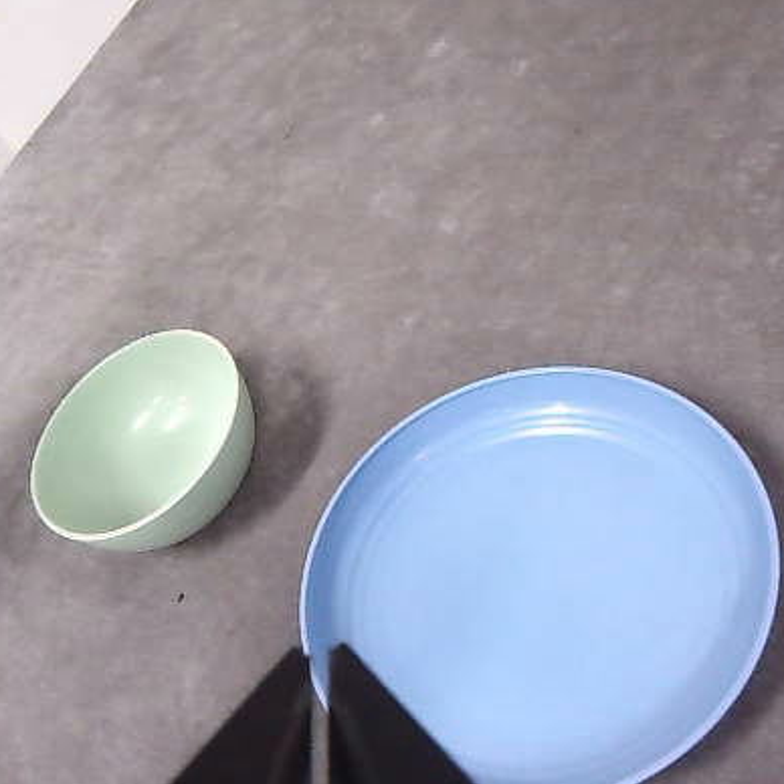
> If a crop mistakenly cut the bowl located at (144, 451) out of the photo, which half was removed, left or right?
left
> If this photo were mirrored left to right, would the part of the blue plate located at (544, 560) end up on the left half?
yes
> If the photo were rotated 180 degrees, which side would the bowl located at (144, 451) end up on, right or left?
right
